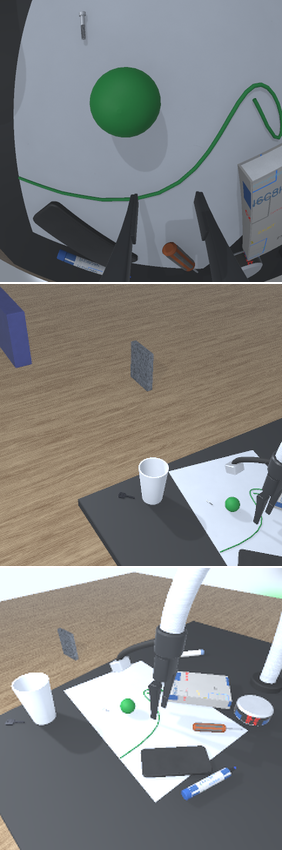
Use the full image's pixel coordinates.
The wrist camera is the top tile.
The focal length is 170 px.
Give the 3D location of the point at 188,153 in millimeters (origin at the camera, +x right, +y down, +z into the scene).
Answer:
(37, 9, 127)

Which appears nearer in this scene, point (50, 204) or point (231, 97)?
point (231, 97)

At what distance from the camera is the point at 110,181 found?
0.143m

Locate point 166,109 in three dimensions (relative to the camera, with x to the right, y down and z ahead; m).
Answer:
(0.018, -0.022, 0.114)

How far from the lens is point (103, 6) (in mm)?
85

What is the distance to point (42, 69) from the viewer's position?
0.104m

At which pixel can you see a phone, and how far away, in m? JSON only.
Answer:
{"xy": [76, 233], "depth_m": 0.171}

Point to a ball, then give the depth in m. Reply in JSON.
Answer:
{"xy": [125, 102], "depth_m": 0.074}

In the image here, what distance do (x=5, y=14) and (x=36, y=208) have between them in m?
0.211

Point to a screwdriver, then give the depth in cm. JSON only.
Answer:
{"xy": [178, 257], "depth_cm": 16.6}

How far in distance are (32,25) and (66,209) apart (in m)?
0.176

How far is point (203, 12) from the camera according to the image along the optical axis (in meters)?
0.084

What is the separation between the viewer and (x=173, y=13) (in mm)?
86

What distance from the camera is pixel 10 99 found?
0.115 m

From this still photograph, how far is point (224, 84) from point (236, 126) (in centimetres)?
3.5

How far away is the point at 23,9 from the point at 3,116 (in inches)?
3.83

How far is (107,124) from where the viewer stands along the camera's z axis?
81 mm

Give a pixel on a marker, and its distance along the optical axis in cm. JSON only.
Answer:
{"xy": [80, 262], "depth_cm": 20.5}

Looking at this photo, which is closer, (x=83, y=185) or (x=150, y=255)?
(x=83, y=185)

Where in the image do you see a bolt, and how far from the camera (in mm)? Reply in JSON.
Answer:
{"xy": [83, 24], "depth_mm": 88}

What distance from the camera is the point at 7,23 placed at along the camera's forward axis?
8.6 cm
